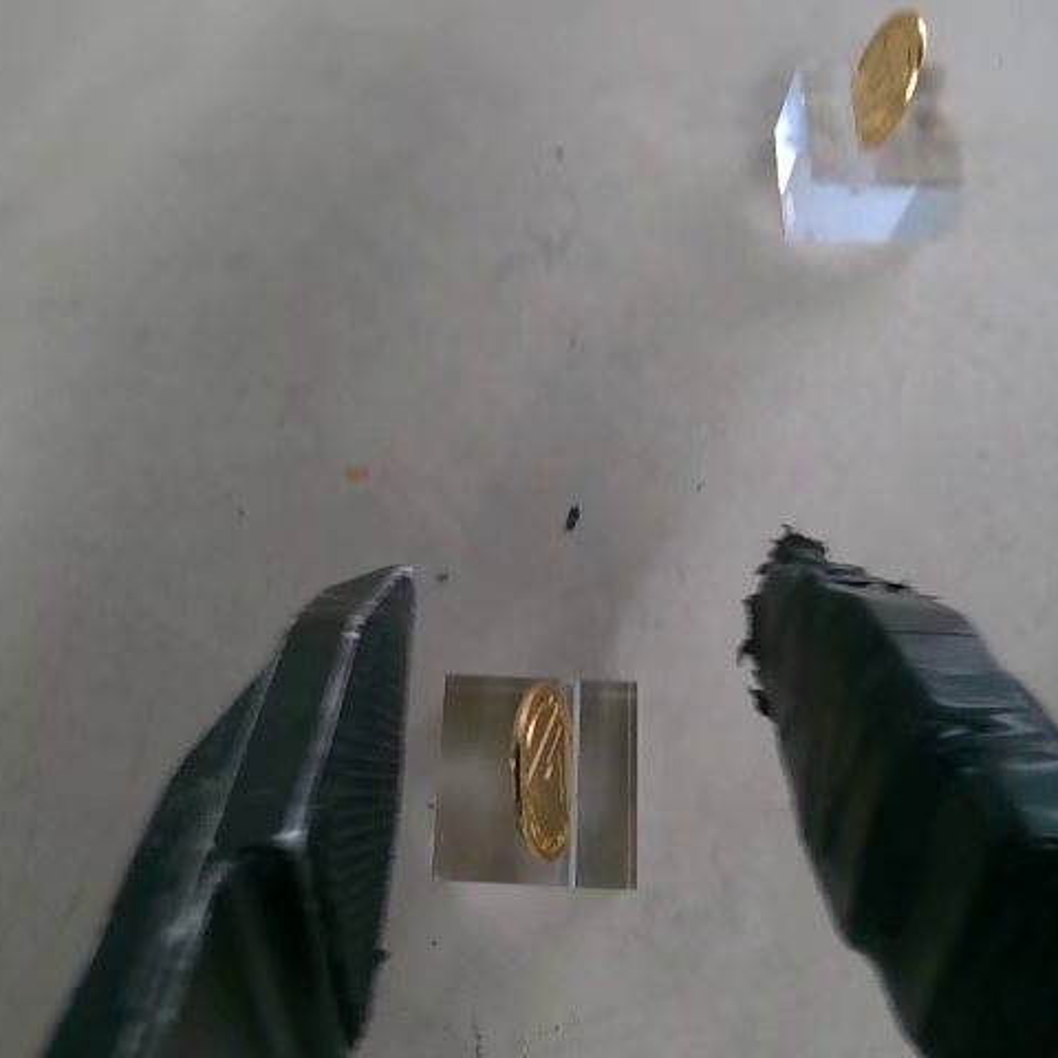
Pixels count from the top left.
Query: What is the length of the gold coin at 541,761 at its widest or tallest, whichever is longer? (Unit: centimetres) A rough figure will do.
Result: 2 centimetres
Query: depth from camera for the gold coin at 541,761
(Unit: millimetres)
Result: 117 millimetres
